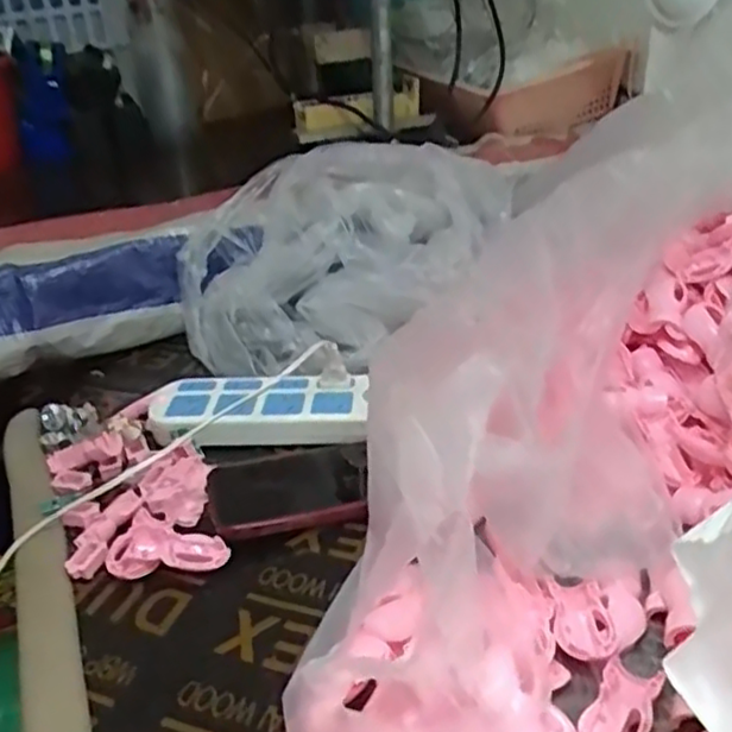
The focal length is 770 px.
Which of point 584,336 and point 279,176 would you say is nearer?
point 584,336

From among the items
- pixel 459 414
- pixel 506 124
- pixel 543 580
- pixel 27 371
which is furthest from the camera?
pixel 506 124

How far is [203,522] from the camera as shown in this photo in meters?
0.565

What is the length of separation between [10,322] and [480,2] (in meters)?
0.756

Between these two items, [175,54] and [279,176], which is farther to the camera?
[175,54]

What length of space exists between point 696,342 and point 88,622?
1.650ft

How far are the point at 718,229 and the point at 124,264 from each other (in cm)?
56.1

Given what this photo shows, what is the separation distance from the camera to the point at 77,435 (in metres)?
0.656

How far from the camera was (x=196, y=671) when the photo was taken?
0.460m

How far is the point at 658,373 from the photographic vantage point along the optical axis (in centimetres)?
64.3

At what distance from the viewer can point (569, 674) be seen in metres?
0.431

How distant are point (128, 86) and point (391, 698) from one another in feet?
3.602

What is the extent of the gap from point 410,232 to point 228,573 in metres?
0.401

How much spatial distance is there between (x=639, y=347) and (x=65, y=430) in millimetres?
503

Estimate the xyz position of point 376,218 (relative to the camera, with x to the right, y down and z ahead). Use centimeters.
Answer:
(1.0, -14.7, 76.2)

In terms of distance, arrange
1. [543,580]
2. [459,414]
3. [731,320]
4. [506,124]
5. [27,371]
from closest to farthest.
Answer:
[459,414]
[543,580]
[731,320]
[27,371]
[506,124]

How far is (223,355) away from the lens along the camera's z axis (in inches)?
28.78

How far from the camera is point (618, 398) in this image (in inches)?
23.90

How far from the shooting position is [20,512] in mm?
727

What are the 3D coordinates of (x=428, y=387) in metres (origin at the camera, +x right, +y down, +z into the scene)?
(0.036, 0.013, 0.448)

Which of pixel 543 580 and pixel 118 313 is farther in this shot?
pixel 118 313

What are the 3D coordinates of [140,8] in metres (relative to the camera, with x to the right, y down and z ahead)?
(-0.345, -0.548, 1.179)

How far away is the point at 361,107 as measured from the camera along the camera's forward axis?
110.5 cm
